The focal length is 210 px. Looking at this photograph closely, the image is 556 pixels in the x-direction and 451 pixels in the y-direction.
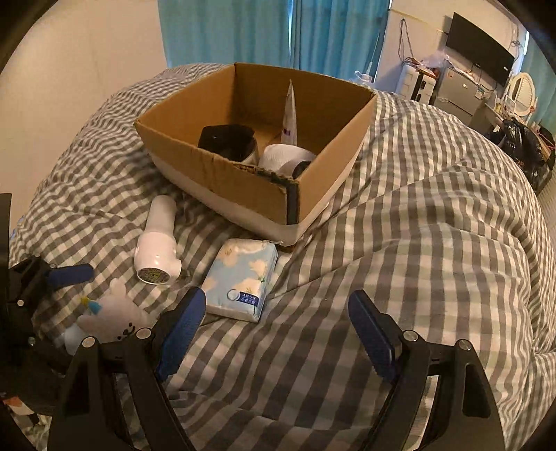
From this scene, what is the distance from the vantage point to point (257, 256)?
7.22 inches

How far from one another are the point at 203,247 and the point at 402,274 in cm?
18.2

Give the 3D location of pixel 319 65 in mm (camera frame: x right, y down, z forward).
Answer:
(436, -1766, 1705)

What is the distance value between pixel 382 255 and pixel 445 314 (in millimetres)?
69

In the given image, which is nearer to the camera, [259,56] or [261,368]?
[261,368]

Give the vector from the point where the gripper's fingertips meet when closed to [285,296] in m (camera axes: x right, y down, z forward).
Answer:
(0.005, 0.015, 0.040)

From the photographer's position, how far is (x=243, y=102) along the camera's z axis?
1.009ft

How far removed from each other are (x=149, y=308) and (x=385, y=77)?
2392 millimetres

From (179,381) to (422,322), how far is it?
0.558ft

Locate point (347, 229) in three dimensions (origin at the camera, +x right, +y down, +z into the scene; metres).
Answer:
(0.069, -0.004, 0.205)

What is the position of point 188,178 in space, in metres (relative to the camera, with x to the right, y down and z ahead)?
(-0.089, -0.054, 0.193)

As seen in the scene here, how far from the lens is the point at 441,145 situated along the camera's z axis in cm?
24.2

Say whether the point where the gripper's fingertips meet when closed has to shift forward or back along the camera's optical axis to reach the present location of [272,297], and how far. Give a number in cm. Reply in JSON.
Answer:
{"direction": "forward", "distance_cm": 4.5}

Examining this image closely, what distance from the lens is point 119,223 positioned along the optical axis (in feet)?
0.637

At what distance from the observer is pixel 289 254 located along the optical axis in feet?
0.684

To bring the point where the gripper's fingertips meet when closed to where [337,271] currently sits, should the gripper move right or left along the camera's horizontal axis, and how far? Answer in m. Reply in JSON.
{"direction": "right", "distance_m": 0.046}

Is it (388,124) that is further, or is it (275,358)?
(388,124)

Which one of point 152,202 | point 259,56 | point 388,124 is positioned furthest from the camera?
point 259,56

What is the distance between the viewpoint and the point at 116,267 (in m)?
0.170

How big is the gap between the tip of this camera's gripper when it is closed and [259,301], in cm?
3.6

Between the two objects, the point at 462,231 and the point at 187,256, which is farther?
the point at 187,256

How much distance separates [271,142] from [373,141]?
6.19 inches

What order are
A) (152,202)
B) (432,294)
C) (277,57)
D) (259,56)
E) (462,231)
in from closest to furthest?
(432,294)
(462,231)
(152,202)
(259,56)
(277,57)

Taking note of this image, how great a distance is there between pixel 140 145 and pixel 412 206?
0.365 m

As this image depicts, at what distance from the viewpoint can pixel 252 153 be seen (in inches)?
9.85

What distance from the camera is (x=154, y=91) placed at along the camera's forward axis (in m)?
0.350

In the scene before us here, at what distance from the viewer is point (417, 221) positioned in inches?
6.63
